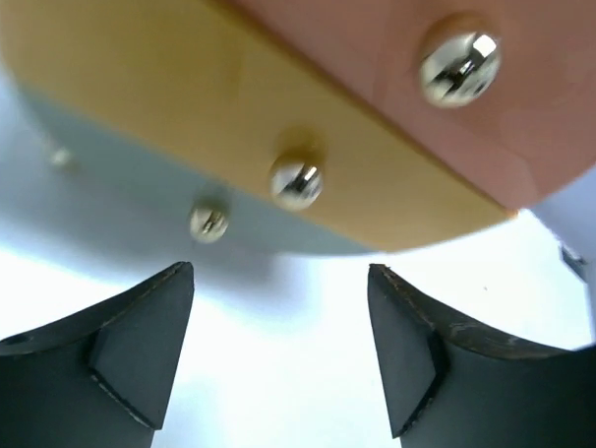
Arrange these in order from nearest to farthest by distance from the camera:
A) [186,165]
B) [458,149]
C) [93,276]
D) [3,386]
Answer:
[3,386] → [458,149] → [186,165] → [93,276]

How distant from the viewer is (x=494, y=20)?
4.02 inches

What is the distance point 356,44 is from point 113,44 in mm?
75

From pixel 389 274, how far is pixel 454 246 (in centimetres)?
40.4

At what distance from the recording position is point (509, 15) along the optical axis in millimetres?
100

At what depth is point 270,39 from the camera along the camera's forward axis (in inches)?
4.44

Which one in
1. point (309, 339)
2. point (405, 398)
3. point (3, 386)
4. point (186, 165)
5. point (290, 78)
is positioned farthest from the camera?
point (309, 339)

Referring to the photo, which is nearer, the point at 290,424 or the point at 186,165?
the point at 186,165

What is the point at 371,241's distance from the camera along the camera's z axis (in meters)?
0.219

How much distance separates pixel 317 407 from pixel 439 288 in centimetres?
22.1

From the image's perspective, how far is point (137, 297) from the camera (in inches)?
4.02

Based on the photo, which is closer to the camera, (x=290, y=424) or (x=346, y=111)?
(x=346, y=111)

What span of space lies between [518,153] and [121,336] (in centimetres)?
14.4

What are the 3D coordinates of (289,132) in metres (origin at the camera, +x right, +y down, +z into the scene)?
(-0.003, -0.034, 0.145)

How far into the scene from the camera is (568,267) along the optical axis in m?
0.751

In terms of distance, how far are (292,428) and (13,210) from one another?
23.0cm

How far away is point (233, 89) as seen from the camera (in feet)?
0.424

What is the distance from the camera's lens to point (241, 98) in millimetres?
133

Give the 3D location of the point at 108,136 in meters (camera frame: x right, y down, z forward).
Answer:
(-0.082, -0.038, 0.166)

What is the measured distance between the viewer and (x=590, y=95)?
11.9 cm

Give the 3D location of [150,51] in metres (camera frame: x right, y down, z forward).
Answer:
(-0.046, -0.054, 0.120)

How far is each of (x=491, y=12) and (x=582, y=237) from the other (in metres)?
0.848

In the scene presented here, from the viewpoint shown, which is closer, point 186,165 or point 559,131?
point 559,131
